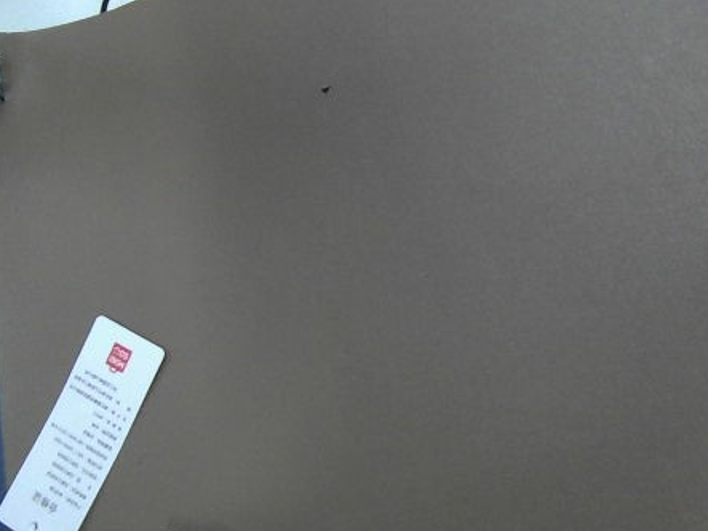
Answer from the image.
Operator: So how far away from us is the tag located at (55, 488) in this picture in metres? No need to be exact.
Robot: 0.32 m
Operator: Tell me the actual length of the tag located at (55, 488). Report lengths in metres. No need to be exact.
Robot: 0.09 m
